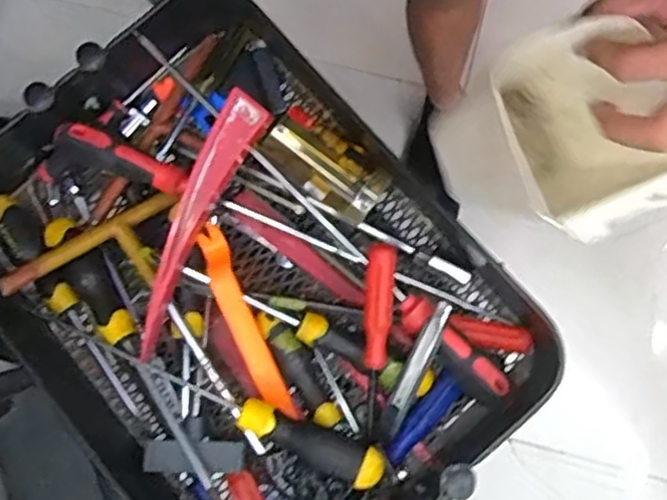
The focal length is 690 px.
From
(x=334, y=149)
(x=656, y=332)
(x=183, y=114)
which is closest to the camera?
(x=334, y=149)

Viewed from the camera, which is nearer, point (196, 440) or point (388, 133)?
point (196, 440)

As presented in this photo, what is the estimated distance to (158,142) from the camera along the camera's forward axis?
59.5 centimetres

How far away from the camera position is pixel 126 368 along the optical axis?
58.3 cm

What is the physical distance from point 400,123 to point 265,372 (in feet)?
3.09

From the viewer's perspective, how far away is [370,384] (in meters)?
0.53

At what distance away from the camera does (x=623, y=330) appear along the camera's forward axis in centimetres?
125.3

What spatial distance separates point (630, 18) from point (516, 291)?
245 millimetres

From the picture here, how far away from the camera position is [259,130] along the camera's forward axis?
1.689 ft

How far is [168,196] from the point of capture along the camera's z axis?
1.877 feet

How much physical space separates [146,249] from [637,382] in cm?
100.7

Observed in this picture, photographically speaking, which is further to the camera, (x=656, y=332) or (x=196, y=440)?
(x=656, y=332)

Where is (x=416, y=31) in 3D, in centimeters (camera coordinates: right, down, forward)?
(12.6, -33.1, 102.3)

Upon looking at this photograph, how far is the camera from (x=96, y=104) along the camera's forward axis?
59.0 cm

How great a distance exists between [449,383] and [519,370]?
0.06 m

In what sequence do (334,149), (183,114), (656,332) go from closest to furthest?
(334,149)
(183,114)
(656,332)

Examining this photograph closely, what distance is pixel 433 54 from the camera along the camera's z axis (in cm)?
102.2

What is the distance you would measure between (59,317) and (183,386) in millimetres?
117

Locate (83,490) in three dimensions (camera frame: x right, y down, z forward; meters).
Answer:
(-0.380, 0.365, 1.103)

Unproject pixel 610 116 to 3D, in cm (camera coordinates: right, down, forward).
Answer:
(16.9, -8.1, 41.1)

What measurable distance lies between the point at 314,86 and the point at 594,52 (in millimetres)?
274

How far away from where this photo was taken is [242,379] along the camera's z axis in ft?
1.90
